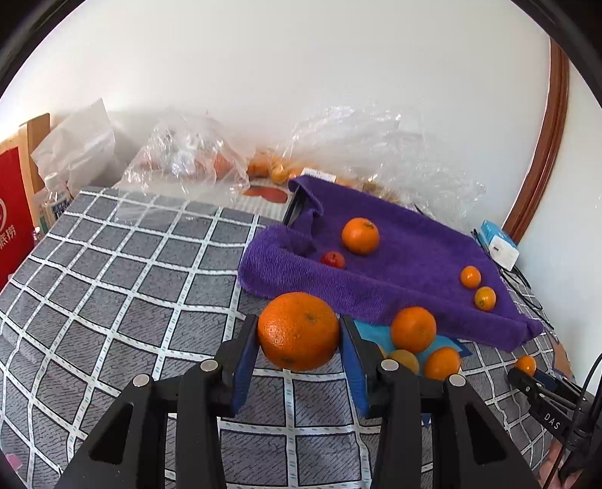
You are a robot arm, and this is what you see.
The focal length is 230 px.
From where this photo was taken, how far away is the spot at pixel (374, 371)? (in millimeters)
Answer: 70 mm.
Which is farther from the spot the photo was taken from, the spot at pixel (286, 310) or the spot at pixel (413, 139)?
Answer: The spot at pixel (413, 139).
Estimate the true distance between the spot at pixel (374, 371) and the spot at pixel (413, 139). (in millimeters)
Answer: 486 mm.
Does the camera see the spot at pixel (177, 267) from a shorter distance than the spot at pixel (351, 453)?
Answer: No.
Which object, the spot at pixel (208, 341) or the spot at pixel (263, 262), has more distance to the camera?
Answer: The spot at pixel (263, 262).
